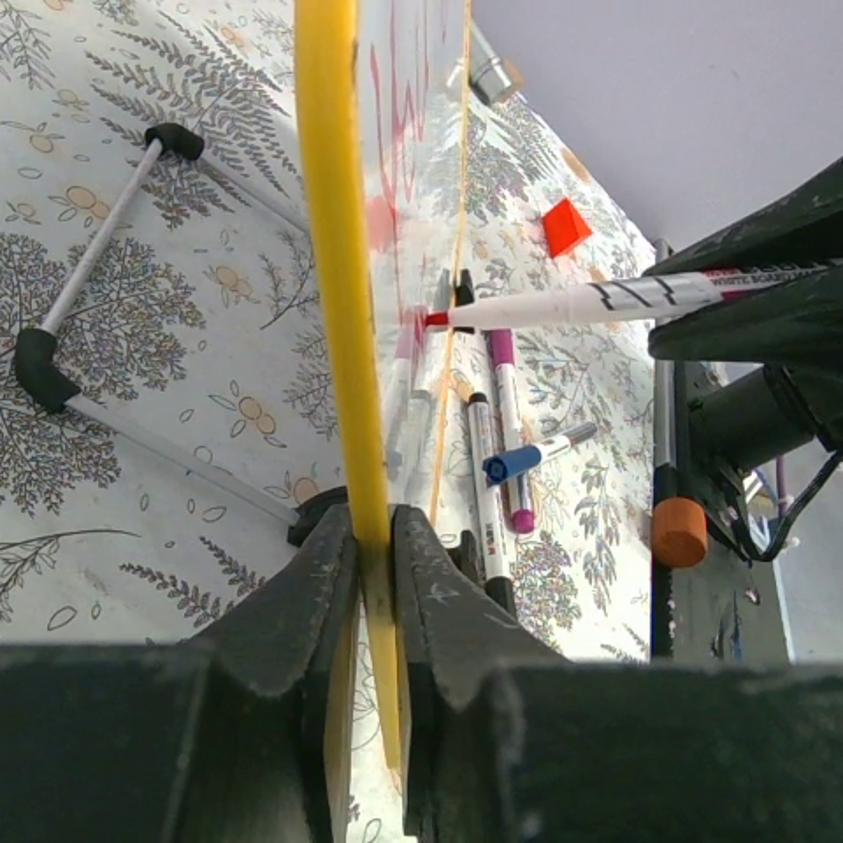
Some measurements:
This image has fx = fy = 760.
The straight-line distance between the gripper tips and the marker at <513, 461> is 7.8 inches.
